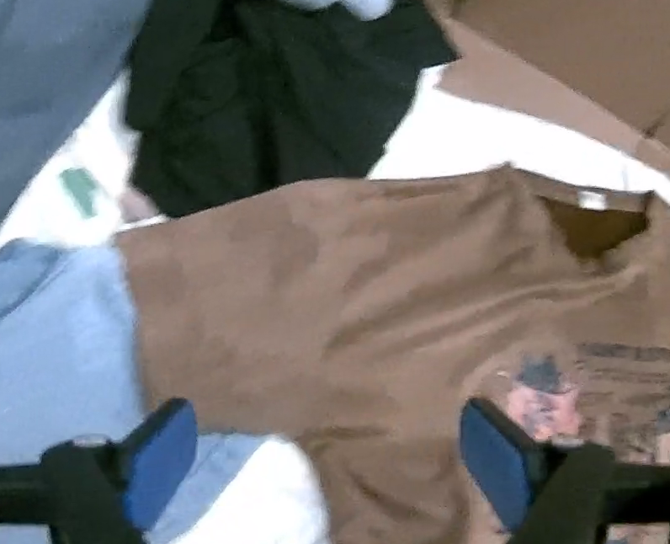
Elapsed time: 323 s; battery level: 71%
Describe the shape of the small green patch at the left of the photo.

Roughly rectangular

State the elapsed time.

The elapsed time is 323 seconds.

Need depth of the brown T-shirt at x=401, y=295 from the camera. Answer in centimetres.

about 52.1 cm

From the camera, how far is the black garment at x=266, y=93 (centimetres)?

about 50.7 cm

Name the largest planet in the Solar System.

Jupiter

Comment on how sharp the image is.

The image is rather soft and blurry, with little fine detail visible.

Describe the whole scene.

Several pieces of clothing or cloth are spread over a white surface, including a brown short-sleeved top with a printed front, a black piece and some blue ones. Something brown that looks like cardboard is at the top right. Two dark gripper fingers with blue pads reach in from the bottom corners.

